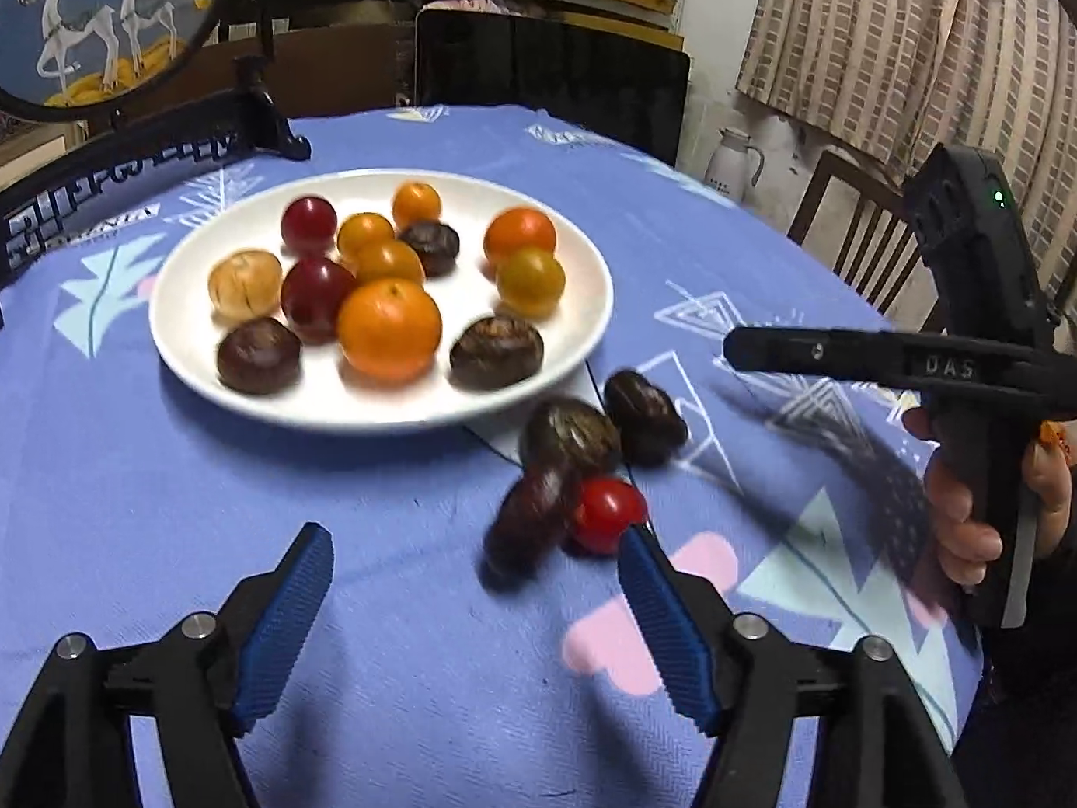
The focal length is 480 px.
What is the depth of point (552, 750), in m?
0.12
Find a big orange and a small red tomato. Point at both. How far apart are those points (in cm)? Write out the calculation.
Big orange: pixel (389, 328), depth ≈ 19.2 cm
Small red tomato: pixel (607, 514), depth ≈ 15.6 cm
Offset in the image plane ≈ 10.6 cm
Depth offset = 19.2 − 15.6 = 3.6 cm
Distance = √(offset in the image plane² + depth offset²) = √(10.6² + 3.6²) = 11.2 cm
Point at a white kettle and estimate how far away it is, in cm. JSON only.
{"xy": [733, 167], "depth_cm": 118.7}
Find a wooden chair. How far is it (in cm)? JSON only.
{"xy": [854, 225], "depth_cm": 59.5}
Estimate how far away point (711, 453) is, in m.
0.21
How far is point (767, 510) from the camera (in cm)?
18.8
